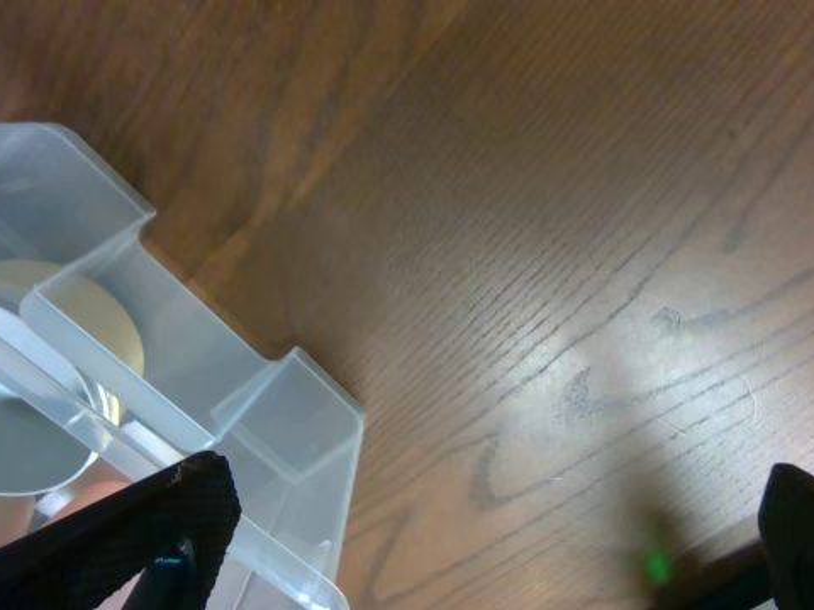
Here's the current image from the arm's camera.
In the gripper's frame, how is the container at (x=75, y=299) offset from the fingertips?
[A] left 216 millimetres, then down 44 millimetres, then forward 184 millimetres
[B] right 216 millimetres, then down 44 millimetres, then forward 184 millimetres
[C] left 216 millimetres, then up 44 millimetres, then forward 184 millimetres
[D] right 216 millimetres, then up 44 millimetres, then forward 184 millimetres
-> [A] left 216 millimetres, then down 44 millimetres, then forward 184 millimetres
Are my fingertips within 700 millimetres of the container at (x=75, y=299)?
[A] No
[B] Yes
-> [B] Yes
